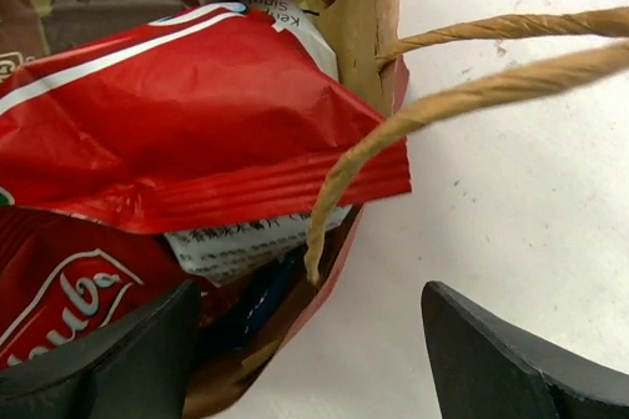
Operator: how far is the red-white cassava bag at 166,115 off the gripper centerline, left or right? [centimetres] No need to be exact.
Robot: Left by 4 centimetres
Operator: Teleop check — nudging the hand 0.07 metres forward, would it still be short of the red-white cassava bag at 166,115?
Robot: No
